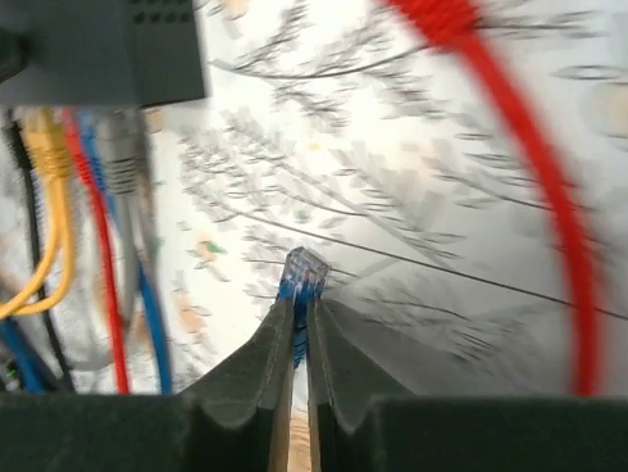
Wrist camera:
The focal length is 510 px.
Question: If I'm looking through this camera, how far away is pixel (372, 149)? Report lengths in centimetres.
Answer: Looks like 12.4 centimetres.

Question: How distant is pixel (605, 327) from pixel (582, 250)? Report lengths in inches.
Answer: approx 0.7 inches

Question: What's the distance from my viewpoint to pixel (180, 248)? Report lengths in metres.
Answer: Around 0.200 metres.

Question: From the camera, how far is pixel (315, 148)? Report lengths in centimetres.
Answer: Pixel (315, 148) sits about 13.6 centimetres away.

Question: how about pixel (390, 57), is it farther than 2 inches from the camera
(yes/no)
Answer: yes

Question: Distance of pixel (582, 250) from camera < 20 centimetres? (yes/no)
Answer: yes

